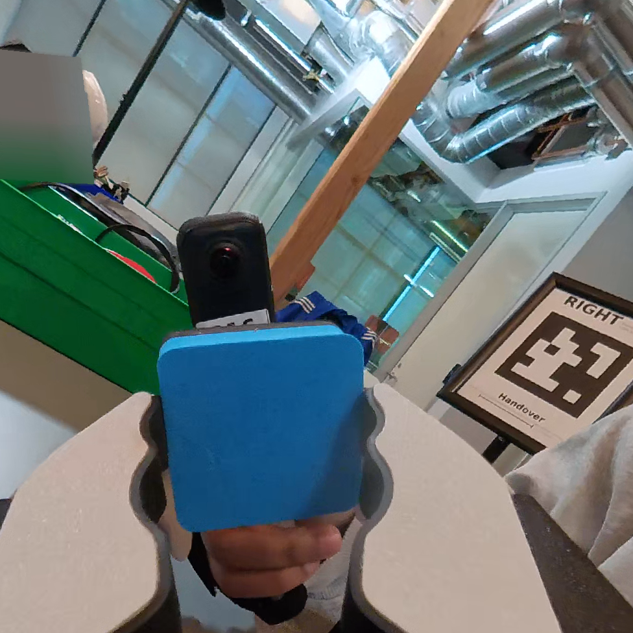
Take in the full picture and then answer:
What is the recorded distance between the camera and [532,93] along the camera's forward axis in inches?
137.02

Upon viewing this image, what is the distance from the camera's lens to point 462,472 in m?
0.095

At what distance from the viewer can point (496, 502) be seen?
87 millimetres

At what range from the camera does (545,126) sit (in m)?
4.239

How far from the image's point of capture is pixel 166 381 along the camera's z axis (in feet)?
0.388

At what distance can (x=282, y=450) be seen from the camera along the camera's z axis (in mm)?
125

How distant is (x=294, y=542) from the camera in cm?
22.2
